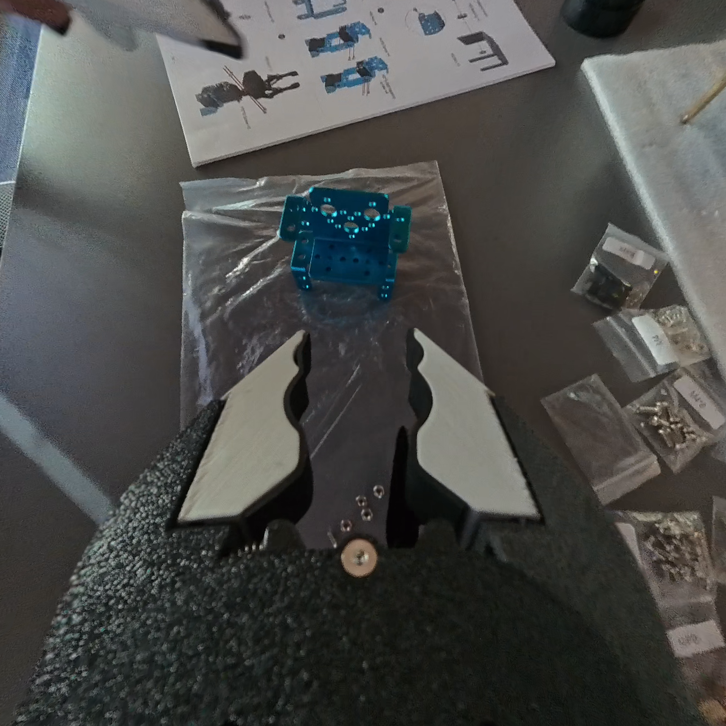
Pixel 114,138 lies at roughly 0.221 metres from the camera.
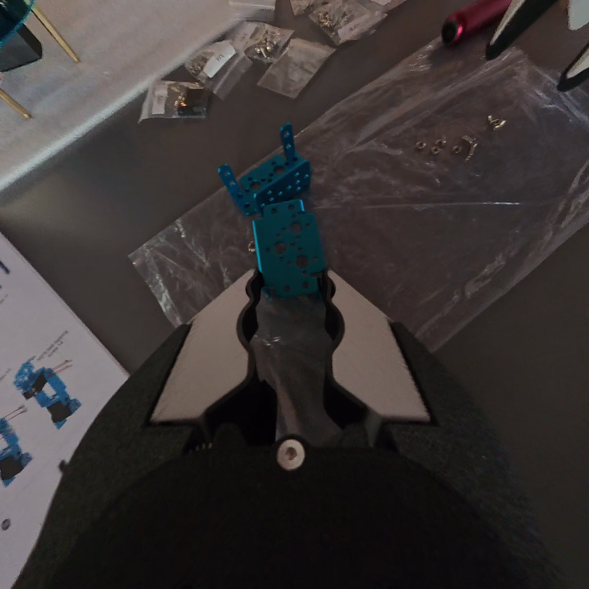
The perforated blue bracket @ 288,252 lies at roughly 0.138 metres from the camera.
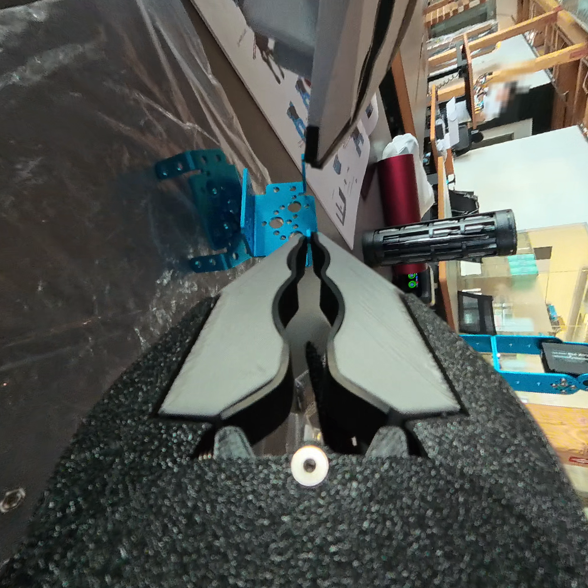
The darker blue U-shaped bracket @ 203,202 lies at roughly 0.146 metres from the camera.
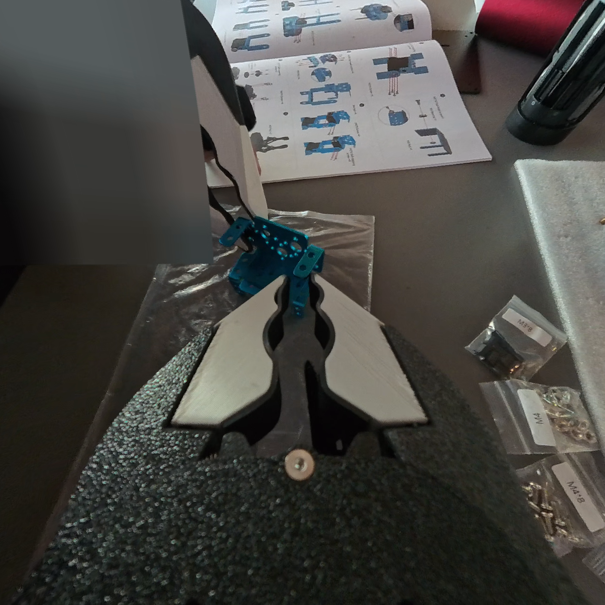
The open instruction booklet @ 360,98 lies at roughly 0.286 metres from the camera.
